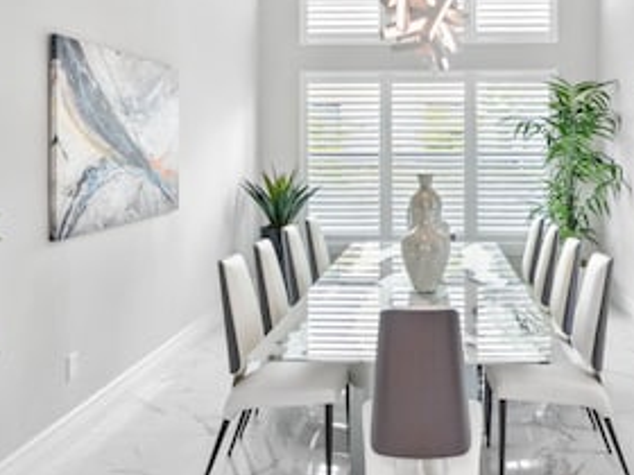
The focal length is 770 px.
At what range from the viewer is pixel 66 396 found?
12.2ft

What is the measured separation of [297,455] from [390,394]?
136 cm

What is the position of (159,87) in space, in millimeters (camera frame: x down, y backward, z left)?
(-904, -4651, 926)

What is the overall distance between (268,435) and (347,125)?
3.86 meters

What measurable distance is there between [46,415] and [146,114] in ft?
5.61

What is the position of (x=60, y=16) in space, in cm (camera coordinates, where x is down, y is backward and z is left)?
(-99, -348, 113)

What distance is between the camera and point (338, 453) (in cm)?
346

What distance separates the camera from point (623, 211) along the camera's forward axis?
19.4 ft

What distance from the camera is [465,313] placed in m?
3.24

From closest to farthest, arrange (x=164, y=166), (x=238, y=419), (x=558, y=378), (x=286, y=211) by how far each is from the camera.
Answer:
1. (x=558, y=378)
2. (x=238, y=419)
3. (x=164, y=166)
4. (x=286, y=211)

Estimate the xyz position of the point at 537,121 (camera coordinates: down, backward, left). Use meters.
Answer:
(-1.05, -6.71, -1.99)

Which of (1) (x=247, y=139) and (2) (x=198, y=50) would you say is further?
(1) (x=247, y=139)

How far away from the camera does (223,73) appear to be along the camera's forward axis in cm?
606

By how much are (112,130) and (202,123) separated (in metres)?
1.67

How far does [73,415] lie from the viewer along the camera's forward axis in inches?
149

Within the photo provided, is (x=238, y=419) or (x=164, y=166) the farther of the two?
(x=164, y=166)

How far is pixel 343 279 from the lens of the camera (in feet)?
13.2

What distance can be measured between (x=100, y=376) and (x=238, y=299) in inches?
50.1

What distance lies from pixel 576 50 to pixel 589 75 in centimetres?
26

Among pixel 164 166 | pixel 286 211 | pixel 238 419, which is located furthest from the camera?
pixel 286 211

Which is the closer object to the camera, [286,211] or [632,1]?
[632,1]

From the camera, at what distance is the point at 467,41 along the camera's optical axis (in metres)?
6.73

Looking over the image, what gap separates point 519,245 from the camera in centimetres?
689
